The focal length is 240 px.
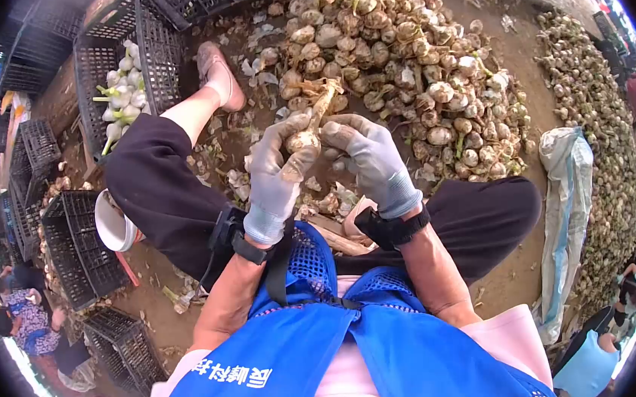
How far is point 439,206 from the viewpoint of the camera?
403mm

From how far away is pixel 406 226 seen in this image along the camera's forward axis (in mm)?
269

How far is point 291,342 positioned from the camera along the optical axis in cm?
17.1

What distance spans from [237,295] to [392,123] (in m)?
0.588

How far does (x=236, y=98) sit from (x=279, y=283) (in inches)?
19.61

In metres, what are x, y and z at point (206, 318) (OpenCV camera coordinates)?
(-0.160, 0.174, 0.277)

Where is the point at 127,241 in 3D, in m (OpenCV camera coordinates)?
(-0.566, 0.133, 0.518)

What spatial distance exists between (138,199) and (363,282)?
0.340m

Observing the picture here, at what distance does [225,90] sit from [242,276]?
0.475 metres

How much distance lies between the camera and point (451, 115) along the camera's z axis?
0.535 metres

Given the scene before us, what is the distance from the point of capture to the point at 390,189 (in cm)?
25.4

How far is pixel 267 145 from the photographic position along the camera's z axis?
261 mm

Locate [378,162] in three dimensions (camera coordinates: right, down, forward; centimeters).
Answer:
(6.5, -3.9, 24.5)

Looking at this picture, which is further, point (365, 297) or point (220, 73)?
point (220, 73)

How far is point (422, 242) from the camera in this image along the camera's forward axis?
27.4 centimetres

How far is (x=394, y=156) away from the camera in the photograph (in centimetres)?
25.7

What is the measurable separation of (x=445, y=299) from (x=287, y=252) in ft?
0.769

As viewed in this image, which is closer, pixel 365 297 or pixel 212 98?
pixel 365 297

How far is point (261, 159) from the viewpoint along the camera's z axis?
26.0cm

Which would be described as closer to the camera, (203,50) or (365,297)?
(365,297)

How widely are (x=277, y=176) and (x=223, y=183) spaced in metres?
0.482
